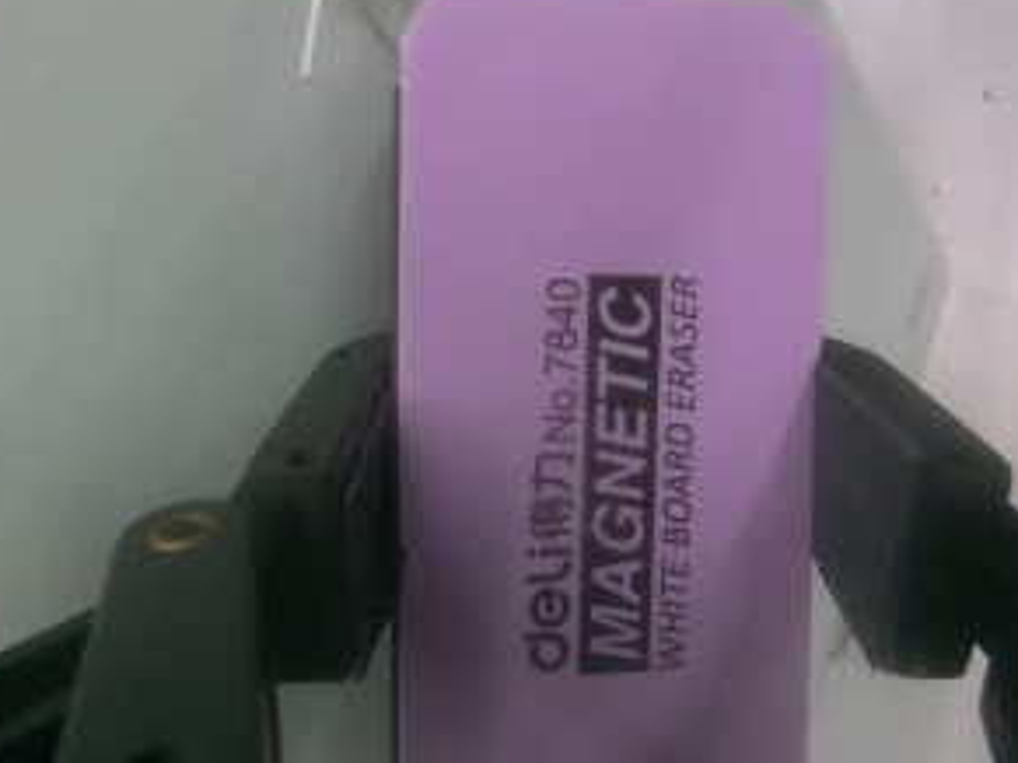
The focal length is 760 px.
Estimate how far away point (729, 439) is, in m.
0.087
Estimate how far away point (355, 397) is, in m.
0.081
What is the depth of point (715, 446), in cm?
8.6
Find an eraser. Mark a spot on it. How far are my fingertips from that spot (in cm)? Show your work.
Where the fingertips would meet: at (586, 393), depth ≈ 11.4 cm
Eraser: at (617, 120), depth ≈ 8.4 cm
Ahead = object depth − fingertip depth = 8.4 − 11.4 = -3.0 cm
Right of the fingertips ≈ 0.1 cm
Down from the fingertips ≈ -3.2 cm
Total distance = √(ahead² + right² + down²) = √((-3.0)² + 0.1² + (-3.2)²) = 4.4 cm
